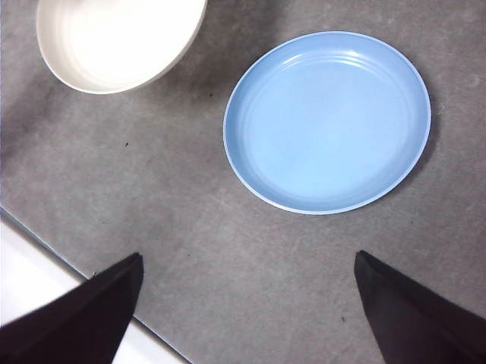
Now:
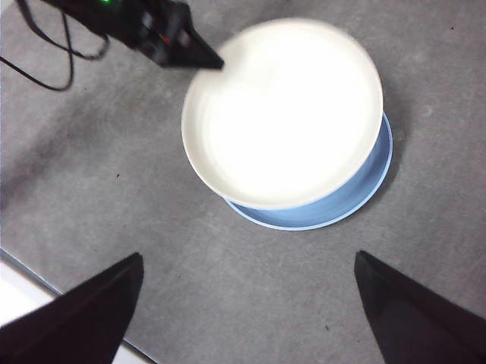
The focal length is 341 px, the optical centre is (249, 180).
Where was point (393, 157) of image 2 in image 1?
[430, 135]
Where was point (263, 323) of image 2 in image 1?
[274, 309]
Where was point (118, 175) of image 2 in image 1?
[127, 144]
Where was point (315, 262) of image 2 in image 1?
[334, 247]
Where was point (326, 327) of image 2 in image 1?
[343, 318]
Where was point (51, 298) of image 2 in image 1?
[60, 269]
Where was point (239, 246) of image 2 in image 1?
[252, 226]
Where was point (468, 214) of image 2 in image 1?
out of view
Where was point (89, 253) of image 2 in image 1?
[98, 225]
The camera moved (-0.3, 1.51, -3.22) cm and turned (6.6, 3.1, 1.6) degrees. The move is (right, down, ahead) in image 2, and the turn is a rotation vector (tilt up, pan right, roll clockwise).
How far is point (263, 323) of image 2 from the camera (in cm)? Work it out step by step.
Match in image 1: (274, 309)
Lens distortion: small
Corrected for the turn = (274, 309) rotated by (-6.6, -3.1, -1.6) degrees = (261, 355)
Parallax in y = 355 - 323 = 32 px
Pixels from centre = 355 - 180 = 175 px
Depth = (focal length * move down - pixels from centre * move ahead) / parallax = (341 * 1.51 - 175 * (-3.22)) / 32 = (514.91 - (-563.5)) / 32 = 1078.41 / 32 = 33.7 cm
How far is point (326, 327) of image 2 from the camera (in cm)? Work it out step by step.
Match in image 1: (343, 318)
Lens distortion: small
Corrected for the turn = (343, 318) rotated by (-6.6, -3.1, -1.6) degrees = (333, 361)
Parallax in y = 361 - 327 = 34 px
Pixels from centre = 361 - 180 = 181 px
Depth = (focal length * move down - pixels from centre * move ahead) / parallax = (341 * 1.51 - 181 * (-3.22)) / 34 = (514.91 - (-582.82)) / 34 = 1097.73 / 34 = 32.3 cm
